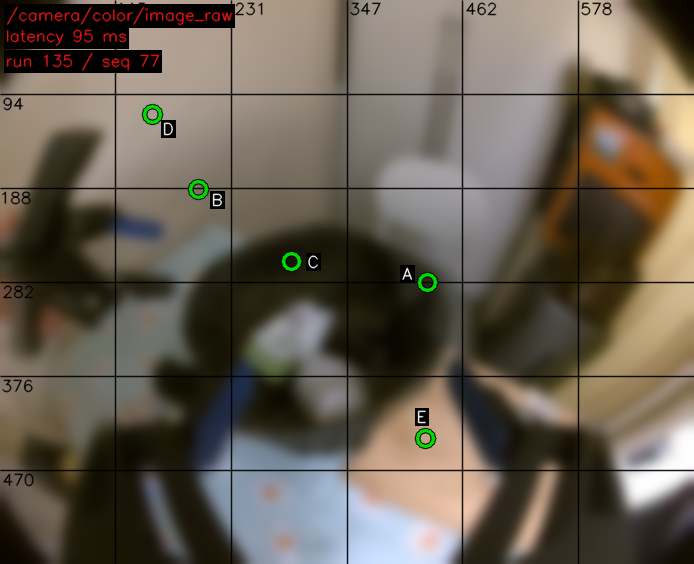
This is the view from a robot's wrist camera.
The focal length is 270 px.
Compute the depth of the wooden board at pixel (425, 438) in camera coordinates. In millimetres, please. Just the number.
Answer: 308
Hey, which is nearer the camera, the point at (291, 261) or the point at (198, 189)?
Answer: point at (291, 261)
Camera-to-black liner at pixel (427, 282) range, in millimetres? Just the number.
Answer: 254
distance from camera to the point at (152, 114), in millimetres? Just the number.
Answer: 372
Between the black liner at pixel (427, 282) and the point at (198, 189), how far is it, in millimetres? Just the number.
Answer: 621
